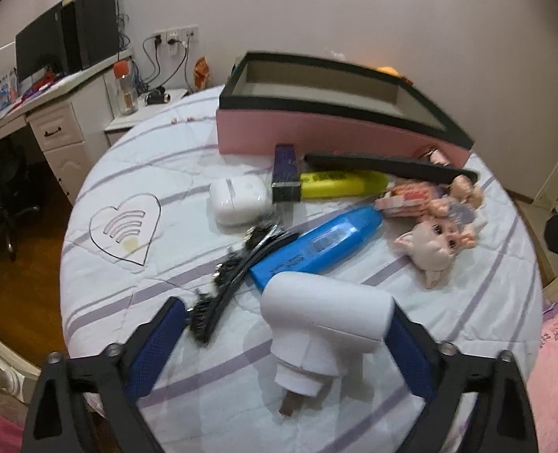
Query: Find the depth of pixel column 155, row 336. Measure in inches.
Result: Roughly 3.0 inches.
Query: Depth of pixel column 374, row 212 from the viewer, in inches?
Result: Roughly 6.6 inches.
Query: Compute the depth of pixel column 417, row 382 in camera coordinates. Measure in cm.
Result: Roughly 6.2 centimeters.
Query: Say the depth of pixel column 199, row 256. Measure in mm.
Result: Roughly 146 millimeters.
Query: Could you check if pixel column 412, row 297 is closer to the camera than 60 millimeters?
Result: Nope.
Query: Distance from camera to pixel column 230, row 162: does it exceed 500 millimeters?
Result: Nope.
